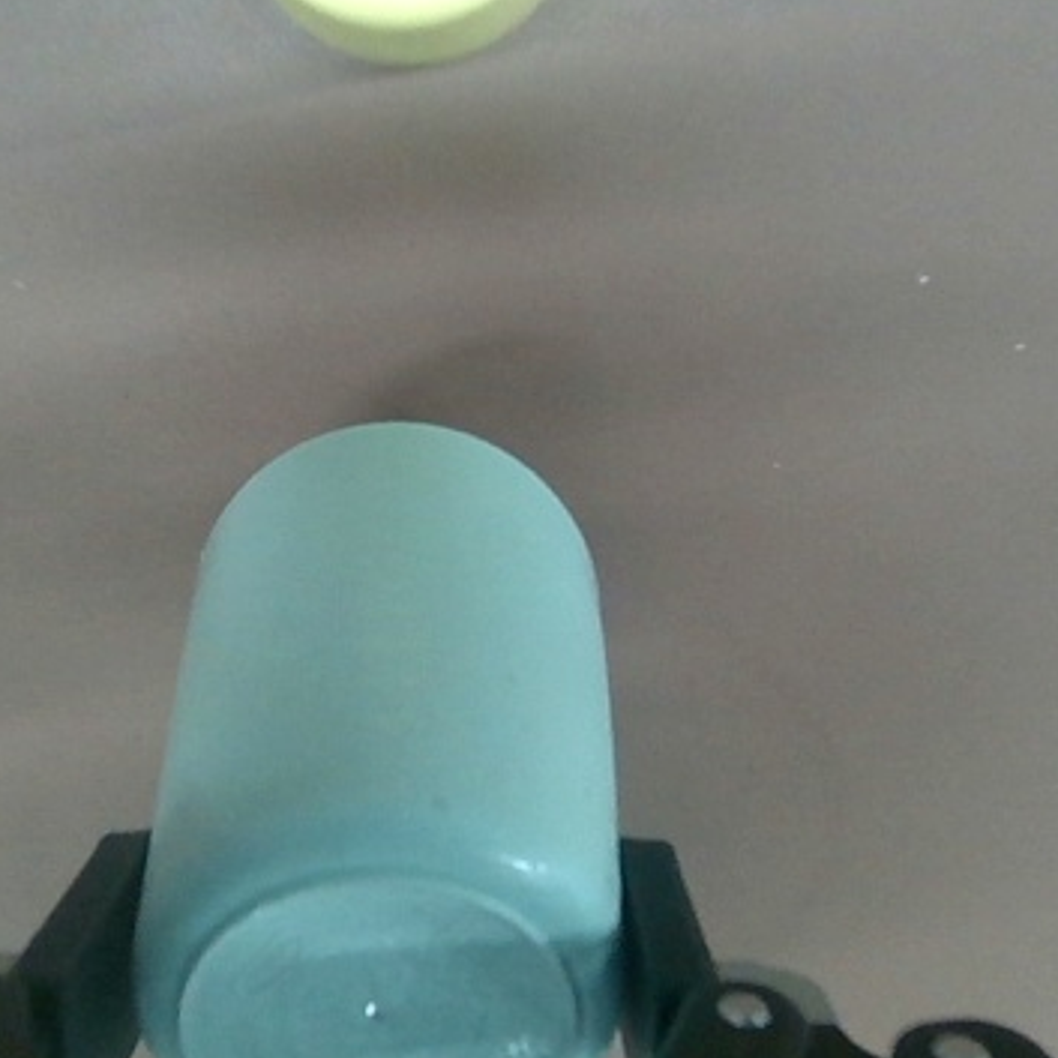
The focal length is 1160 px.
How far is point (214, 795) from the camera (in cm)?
13.7
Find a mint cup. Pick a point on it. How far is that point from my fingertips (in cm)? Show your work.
Where the fingertips would meet: pixel (395, 894), depth ≈ 16.4 cm
Mint cup: pixel (382, 903), depth ≈ 12.6 cm
Ahead = object depth - fingertip depth = 12.6 - 16.4 = -3.8 cm
Right of the fingertips ≈ 0.1 cm
Down from the fingertips ≈ -1.3 cm
Total distance = √(ahead² + right² + down²) = √((-3.8)² + 0.1² + (-1.3)²) = 4.0 cm
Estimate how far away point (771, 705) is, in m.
0.327
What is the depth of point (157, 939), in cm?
13.0
